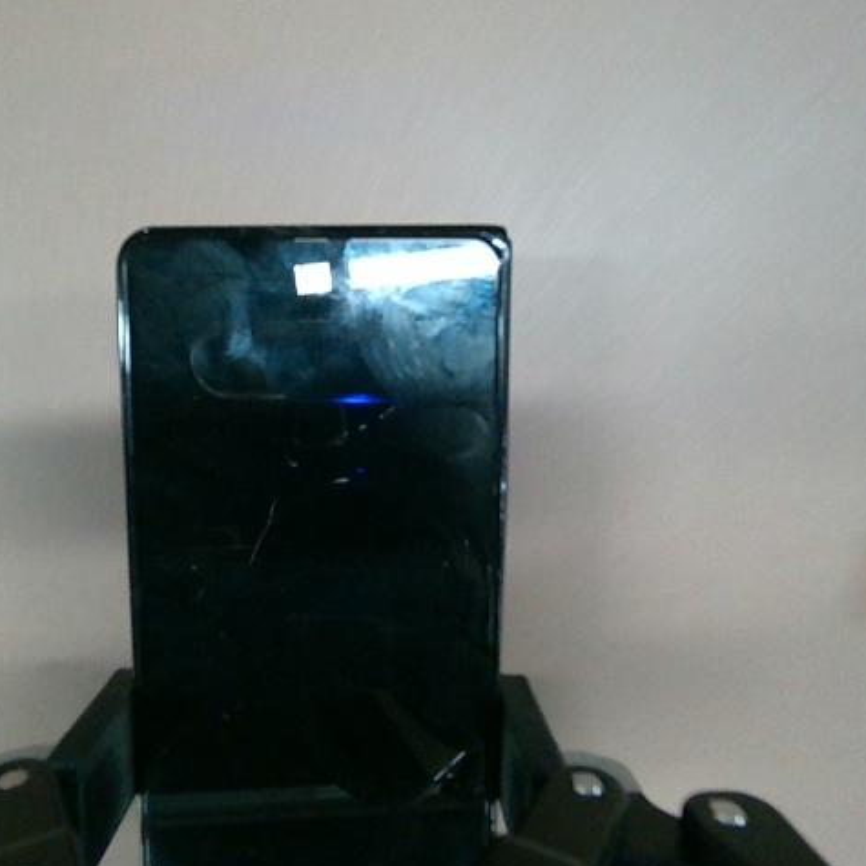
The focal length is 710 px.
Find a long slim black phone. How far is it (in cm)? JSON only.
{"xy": [314, 372], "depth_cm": 12.1}
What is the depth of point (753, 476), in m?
0.166
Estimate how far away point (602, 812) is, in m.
0.102
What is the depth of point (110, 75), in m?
0.158
